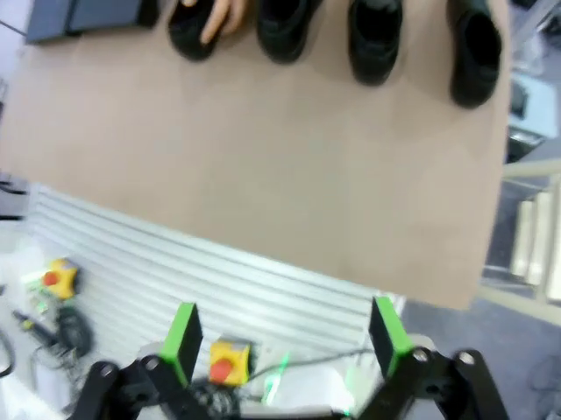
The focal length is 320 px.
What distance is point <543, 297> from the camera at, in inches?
Approximately 23.0in.

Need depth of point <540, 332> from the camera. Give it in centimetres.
The depth is 112.5cm.

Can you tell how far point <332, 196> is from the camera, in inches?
18.0in.

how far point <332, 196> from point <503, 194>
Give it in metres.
Best guess: 1.167m.

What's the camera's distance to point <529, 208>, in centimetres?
98.3cm or so.

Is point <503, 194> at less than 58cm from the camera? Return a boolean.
false

